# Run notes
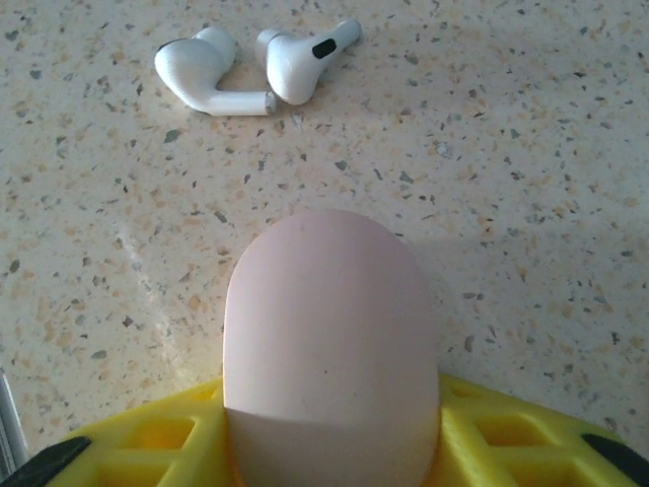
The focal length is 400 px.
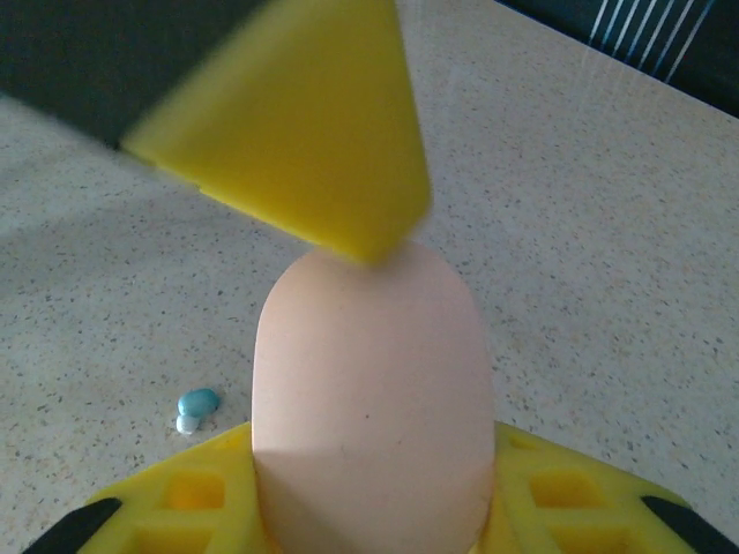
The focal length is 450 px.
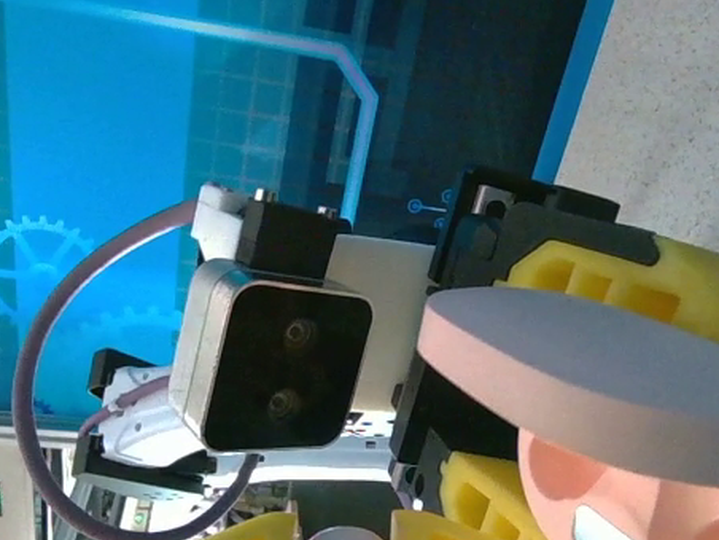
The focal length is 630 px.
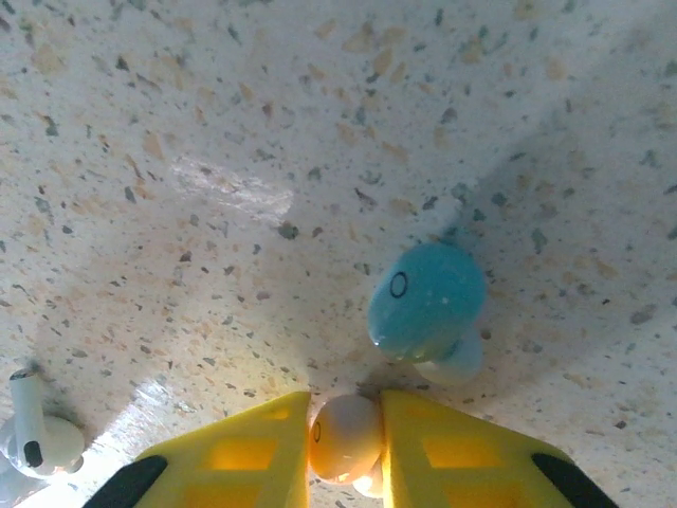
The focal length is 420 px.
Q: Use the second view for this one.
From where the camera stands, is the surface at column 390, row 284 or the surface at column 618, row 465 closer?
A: The surface at column 390, row 284, I think.
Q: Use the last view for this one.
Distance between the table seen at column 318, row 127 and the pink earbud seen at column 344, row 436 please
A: approx 5.8 centimetres
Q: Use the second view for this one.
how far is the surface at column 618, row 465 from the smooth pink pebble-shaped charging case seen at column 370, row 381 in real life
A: I get 23.7 centimetres.
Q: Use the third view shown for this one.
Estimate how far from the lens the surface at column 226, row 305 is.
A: Depth: 13.4 centimetres.
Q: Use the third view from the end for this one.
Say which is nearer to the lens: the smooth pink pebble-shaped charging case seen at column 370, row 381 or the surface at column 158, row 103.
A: The nearer one is the surface at column 158, row 103.
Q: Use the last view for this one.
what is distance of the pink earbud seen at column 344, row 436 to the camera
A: It's roughly 8.2 centimetres from the lens.
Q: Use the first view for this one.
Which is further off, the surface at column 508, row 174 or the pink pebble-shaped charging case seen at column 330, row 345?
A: The surface at column 508, row 174, it's more distant.
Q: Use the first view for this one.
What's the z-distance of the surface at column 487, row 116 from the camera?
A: Around 11.1 centimetres.
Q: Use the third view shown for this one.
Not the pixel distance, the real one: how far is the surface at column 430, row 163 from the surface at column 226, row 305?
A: Around 65.1 centimetres, point to point.
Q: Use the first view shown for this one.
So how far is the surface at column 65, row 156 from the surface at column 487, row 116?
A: I get 11.9 centimetres.
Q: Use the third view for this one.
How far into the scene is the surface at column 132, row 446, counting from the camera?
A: Around 40.2 centimetres.
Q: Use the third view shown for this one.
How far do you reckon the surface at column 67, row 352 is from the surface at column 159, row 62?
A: Roughly 38.7 centimetres in a straight line.
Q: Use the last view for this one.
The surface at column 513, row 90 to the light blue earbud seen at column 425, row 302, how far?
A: Roughly 3.2 centimetres in a straight line.
